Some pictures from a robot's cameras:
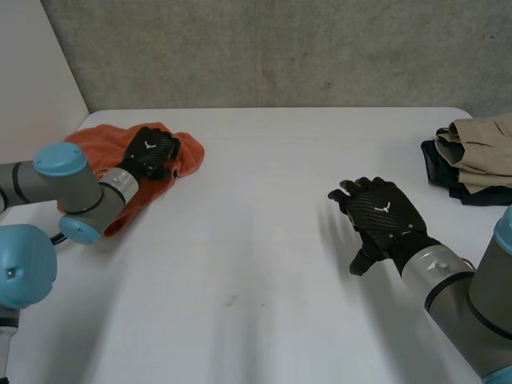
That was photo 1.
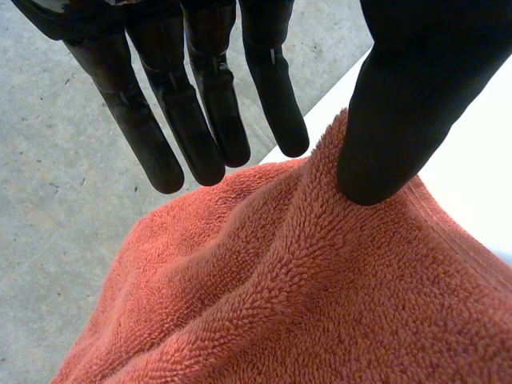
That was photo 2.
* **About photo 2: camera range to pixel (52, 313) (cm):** 38
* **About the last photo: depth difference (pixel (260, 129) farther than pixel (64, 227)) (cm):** 14
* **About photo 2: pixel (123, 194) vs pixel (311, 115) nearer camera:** pixel (123, 194)
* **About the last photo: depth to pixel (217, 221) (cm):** 17
